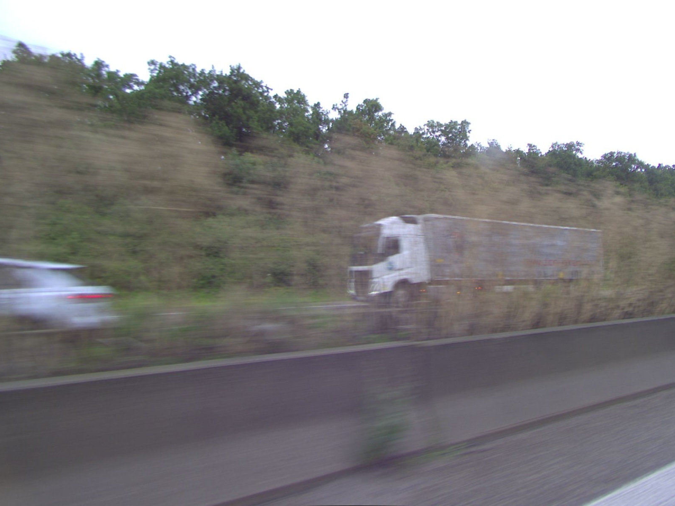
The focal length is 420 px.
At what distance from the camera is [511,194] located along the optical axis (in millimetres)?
4038

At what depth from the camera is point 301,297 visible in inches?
140

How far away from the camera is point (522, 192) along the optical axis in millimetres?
4436

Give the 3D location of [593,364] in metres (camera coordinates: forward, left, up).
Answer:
(4.44, -2.83, -1.19)

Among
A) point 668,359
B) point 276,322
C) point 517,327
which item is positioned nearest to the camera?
point 276,322

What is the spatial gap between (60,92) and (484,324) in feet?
12.9

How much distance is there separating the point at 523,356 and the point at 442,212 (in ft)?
5.60

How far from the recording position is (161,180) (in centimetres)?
318

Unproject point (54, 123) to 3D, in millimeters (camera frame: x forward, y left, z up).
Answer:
(2774, 1816, 802)

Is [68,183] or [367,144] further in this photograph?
[367,144]

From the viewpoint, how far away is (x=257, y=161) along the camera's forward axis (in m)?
3.11

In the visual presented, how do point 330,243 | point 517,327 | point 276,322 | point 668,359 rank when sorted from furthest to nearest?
point 668,359 → point 517,327 → point 330,243 → point 276,322

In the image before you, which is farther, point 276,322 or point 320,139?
point 320,139

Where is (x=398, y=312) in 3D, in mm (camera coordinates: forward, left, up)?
(4467, -661, -618)

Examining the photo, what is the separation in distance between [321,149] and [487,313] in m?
2.34

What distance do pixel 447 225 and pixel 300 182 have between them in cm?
190

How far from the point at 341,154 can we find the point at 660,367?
4639 mm

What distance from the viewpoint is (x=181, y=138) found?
3116 millimetres

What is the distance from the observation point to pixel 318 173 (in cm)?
380

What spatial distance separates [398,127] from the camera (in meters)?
4.27

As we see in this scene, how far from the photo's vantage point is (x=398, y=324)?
13.3 feet

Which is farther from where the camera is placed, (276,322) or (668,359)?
(668,359)

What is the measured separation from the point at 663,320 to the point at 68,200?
21.6 feet
